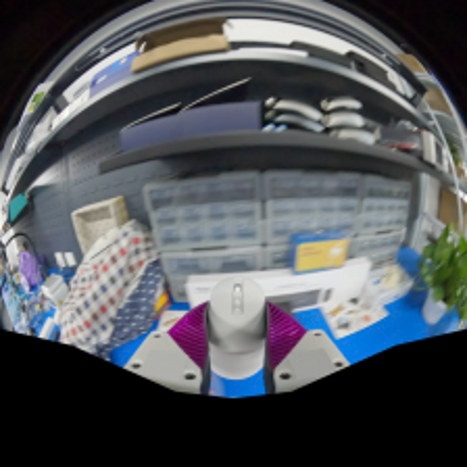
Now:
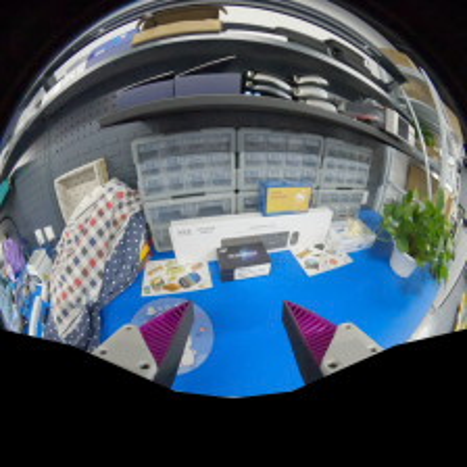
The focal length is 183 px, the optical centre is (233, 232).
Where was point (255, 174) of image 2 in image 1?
[285, 225]
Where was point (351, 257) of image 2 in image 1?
[386, 310]
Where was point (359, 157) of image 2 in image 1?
[399, 193]
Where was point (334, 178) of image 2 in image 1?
[374, 222]
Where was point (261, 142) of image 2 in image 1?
[291, 187]
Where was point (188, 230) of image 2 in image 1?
[207, 287]
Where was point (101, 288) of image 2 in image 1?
[112, 332]
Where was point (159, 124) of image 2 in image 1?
[179, 163]
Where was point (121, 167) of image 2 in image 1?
[142, 209]
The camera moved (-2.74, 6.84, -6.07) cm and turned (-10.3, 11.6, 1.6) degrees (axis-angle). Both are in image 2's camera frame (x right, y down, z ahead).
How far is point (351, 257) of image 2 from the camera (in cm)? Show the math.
In image 1: (386, 310)
Lens distortion: too large to triangulate
Depth by eye ≈ 56.5 cm
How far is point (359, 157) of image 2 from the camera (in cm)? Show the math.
In image 1: (399, 193)
Lens distortion: too large to triangulate
Depth by eye ≈ 53.4 cm
